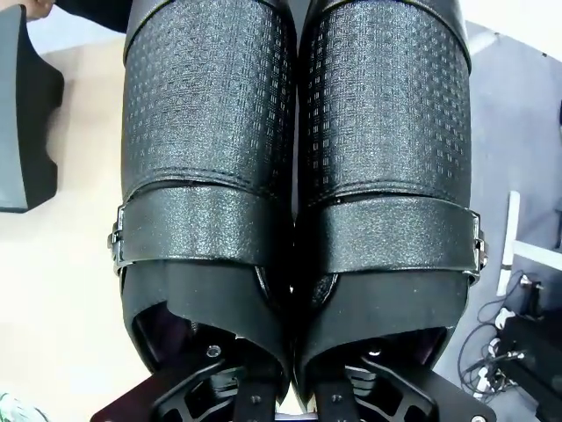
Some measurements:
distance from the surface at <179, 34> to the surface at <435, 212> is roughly 10 cm
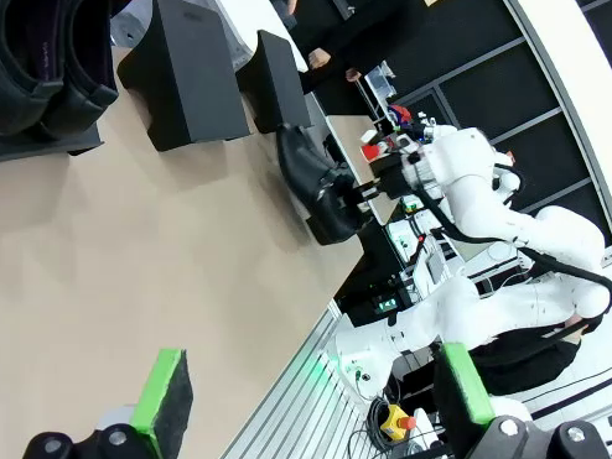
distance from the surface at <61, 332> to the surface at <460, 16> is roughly 465 cm
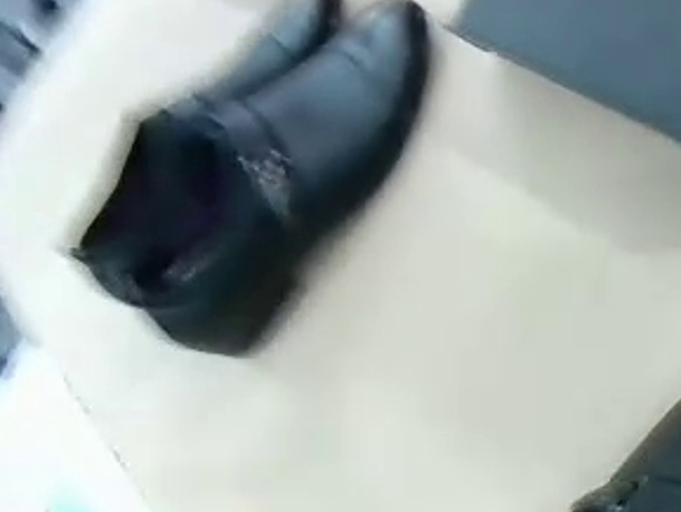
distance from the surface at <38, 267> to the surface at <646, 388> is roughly 54 cm
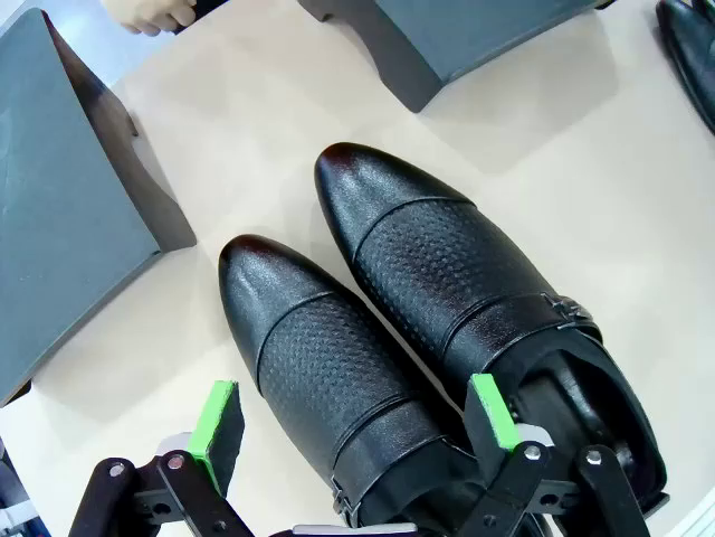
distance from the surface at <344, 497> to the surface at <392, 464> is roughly 3 cm
